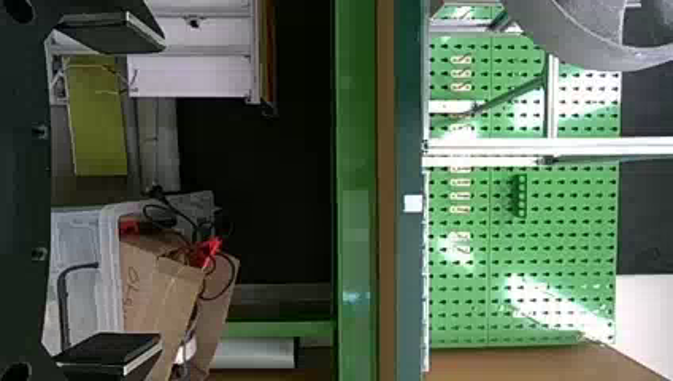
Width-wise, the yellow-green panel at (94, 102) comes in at 15 cm.
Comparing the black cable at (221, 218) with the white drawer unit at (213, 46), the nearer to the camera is the white drawer unit.
